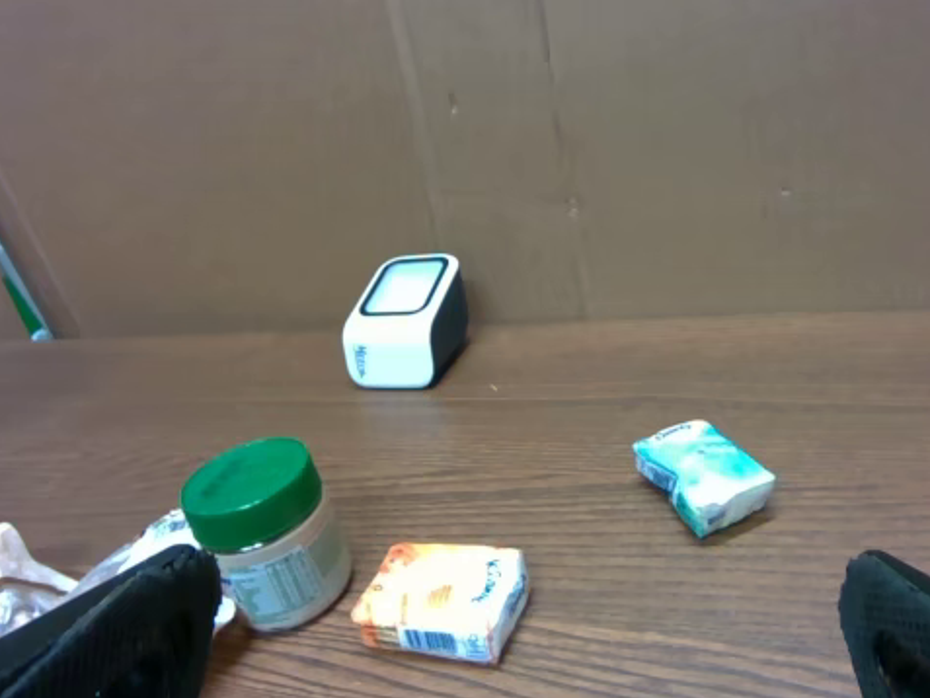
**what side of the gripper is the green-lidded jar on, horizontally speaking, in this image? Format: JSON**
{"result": "left"}

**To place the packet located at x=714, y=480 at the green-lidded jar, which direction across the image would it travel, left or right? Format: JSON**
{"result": "left"}

